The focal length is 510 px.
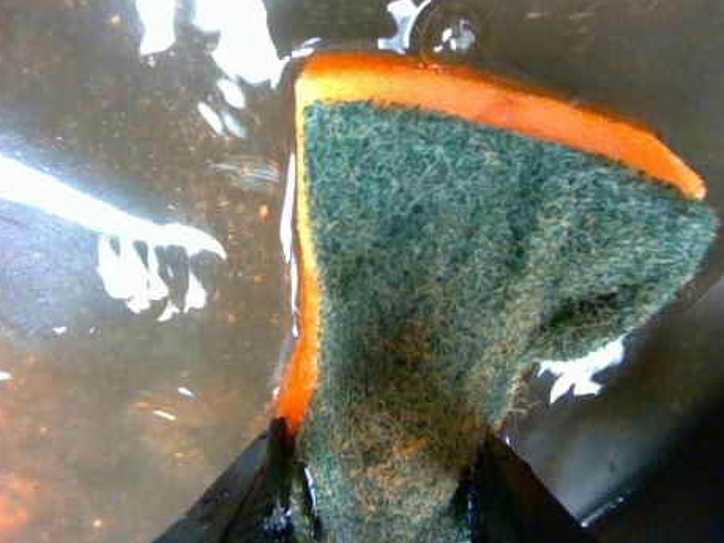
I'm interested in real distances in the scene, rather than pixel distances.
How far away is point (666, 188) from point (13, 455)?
0.135 m

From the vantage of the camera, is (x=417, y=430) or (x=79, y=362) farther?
(x=79, y=362)

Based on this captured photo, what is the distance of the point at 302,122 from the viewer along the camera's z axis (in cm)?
7.3

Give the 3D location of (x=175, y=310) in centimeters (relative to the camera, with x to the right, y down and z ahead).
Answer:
(-3.5, 0.7, 9.7)

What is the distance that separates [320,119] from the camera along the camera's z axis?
70 mm

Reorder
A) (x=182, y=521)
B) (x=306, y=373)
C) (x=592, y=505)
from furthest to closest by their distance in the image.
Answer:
(x=592, y=505) > (x=306, y=373) > (x=182, y=521)

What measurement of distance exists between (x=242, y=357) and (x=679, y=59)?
0.301 feet

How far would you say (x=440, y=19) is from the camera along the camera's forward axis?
7.5 centimetres

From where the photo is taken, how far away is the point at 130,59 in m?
0.077

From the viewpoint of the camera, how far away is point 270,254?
0.092 m

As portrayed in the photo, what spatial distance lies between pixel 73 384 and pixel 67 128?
0.051 m

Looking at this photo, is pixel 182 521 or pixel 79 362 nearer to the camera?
pixel 182 521

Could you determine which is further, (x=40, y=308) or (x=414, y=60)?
(x=40, y=308)

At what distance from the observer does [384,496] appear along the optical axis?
8.2 centimetres

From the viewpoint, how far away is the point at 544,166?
71 millimetres

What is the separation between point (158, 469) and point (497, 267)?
8.8 cm

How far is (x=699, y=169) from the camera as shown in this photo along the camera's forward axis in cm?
8.5

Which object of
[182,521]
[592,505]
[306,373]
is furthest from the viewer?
[592,505]

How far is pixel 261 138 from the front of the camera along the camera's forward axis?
0.083 meters

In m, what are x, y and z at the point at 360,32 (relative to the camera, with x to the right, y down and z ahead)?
(0.000, -0.035, 0.076)

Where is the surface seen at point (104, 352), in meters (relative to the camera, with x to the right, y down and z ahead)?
(-0.050, 0.016, 0.100)

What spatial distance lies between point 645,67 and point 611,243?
0.029 m

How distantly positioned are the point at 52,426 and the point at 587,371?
0.367 feet
